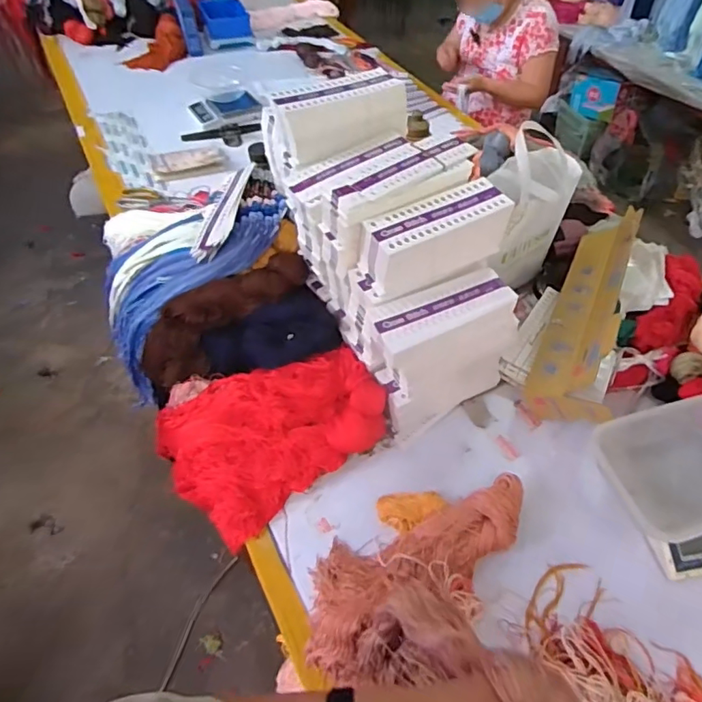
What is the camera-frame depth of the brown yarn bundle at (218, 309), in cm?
102.0
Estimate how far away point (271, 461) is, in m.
0.89
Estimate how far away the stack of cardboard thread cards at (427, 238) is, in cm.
87.6
